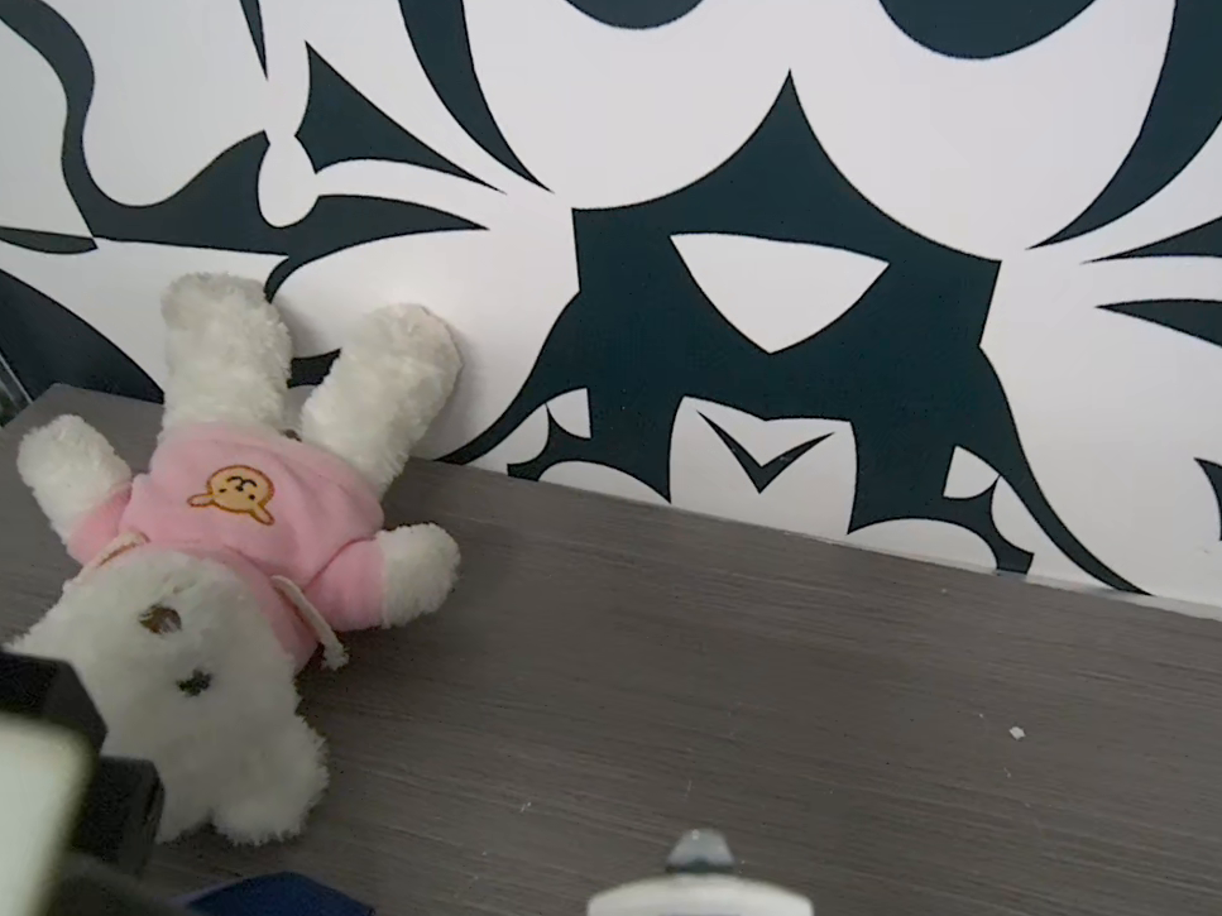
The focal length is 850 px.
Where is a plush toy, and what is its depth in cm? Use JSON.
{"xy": [233, 552], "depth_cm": 41.5}
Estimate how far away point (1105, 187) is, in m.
0.393
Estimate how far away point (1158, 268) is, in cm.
41.0
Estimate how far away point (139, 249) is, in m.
0.544
